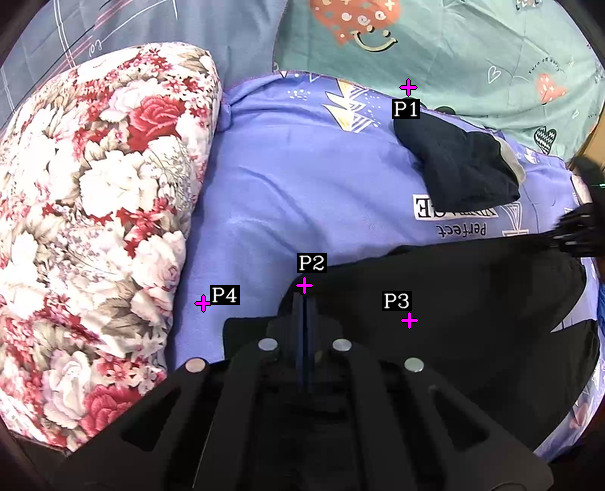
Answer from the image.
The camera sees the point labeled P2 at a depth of 20.1cm.
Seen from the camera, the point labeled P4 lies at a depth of 22.6cm.
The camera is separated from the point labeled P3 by 19.0cm.
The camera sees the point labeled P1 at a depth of 37.1cm.
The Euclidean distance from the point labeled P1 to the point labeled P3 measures 45.1cm.
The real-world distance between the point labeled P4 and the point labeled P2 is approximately 11.2cm.
